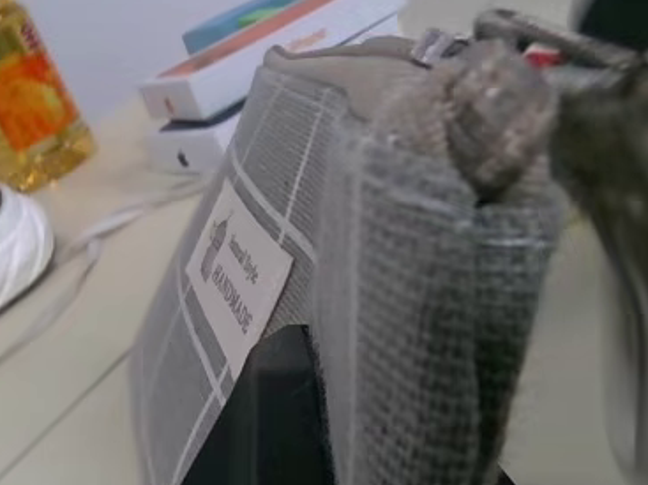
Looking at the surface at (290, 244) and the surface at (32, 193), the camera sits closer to the surface at (290, 244).
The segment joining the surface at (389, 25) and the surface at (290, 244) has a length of 40.4 centimetres.
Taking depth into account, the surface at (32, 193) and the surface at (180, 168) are 15.5 centimetres apart.
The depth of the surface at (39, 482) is 20.7 centimetres.
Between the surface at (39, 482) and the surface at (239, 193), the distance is 12.8 centimetres.
